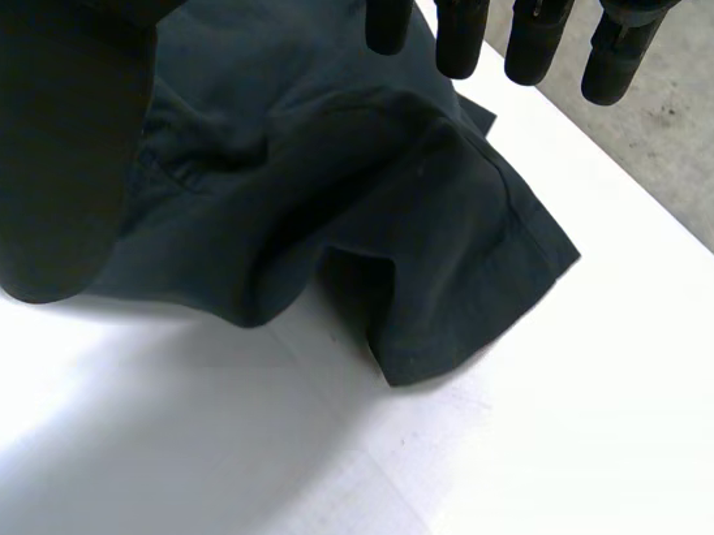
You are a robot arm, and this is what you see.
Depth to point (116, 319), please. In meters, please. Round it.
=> 0.19
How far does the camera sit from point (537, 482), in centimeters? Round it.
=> 23
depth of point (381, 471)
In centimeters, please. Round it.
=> 20
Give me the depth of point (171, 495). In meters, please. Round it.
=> 0.17
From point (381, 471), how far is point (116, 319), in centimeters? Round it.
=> 12
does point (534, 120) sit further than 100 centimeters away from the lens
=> No.
